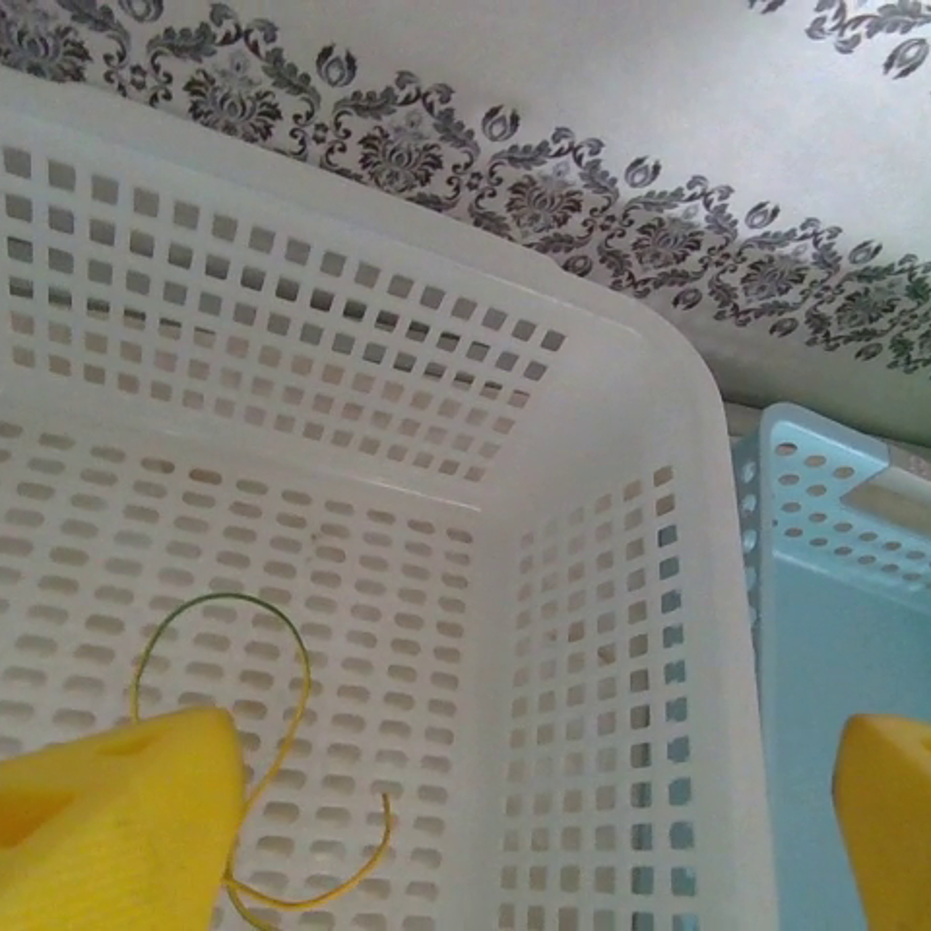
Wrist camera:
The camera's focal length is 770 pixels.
Operator: Measure the gap from the fingertips to the white basket at (584, 641). No need to be exact.
Robot: 15 cm
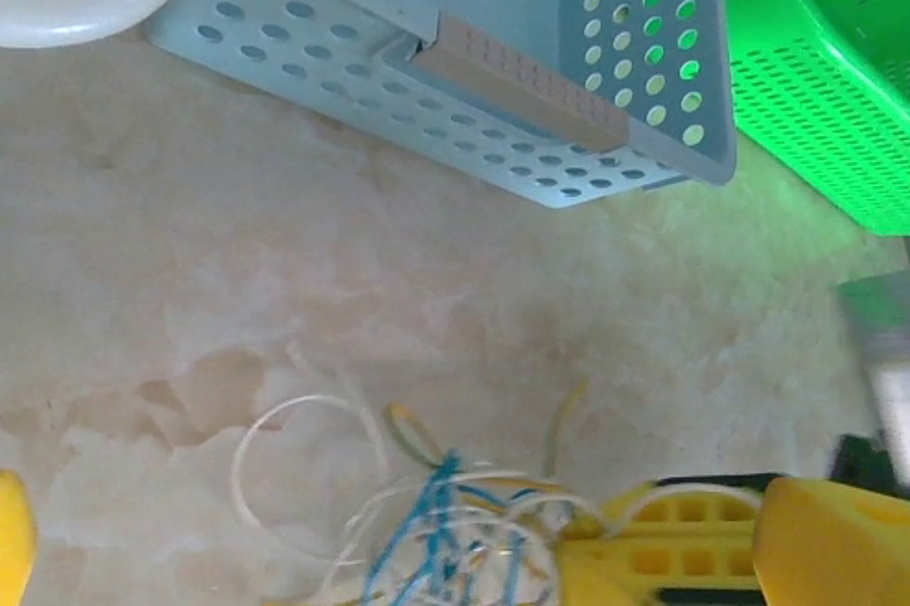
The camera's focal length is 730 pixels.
Operator: Measure the gap from the fingertips to the blue basket at (584, 21). No need to be exact.
Robot: 30 cm
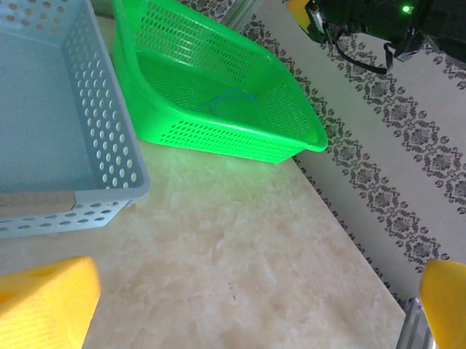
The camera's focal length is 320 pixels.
Operator: Measure the gap from the fingertips to the green basket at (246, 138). No need to be exact.
Robot: 38 cm
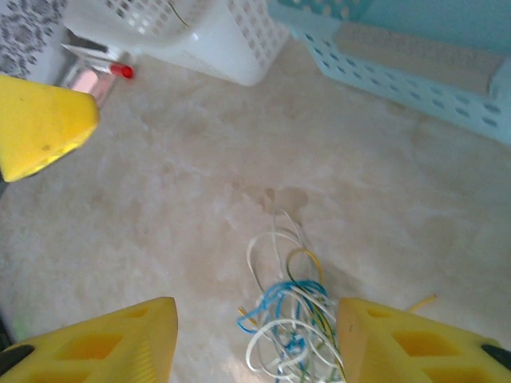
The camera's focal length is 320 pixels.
Operator: Measure the gap from the fingertips to the white perforated plastic basket at (231, 40). No need to be exact.
Robot: 20 cm
